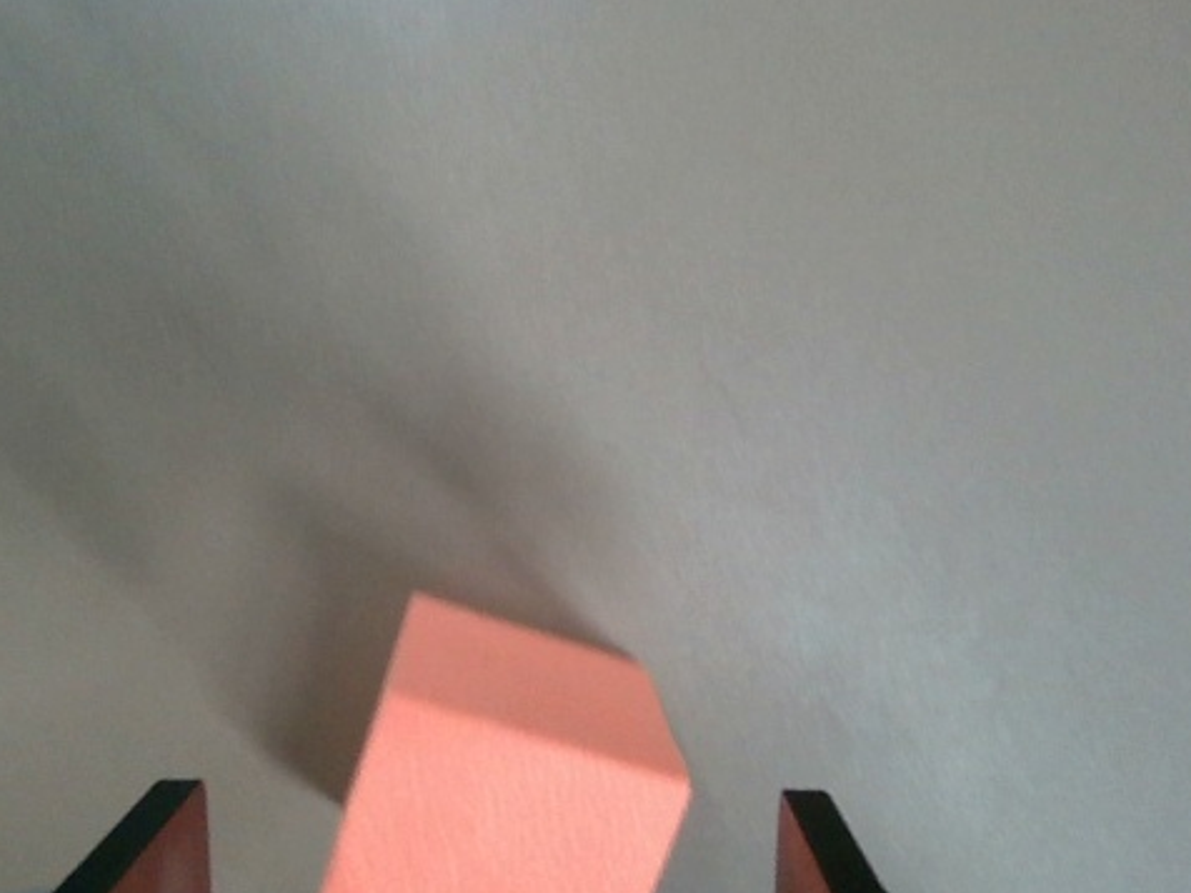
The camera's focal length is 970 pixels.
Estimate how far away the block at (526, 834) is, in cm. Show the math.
Actual size ≈ 5.9 cm
Opposite edges: (353, 781), (658, 876)
Size in pixels = √((658 - 353)² + (876 - 781)²) = 319 px
Distance = focal length · actual size / size in pixels = 970 · 5.9 / 319 = 17.9 cm
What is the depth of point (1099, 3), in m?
0.218
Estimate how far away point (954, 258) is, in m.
0.225
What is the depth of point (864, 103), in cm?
21.9
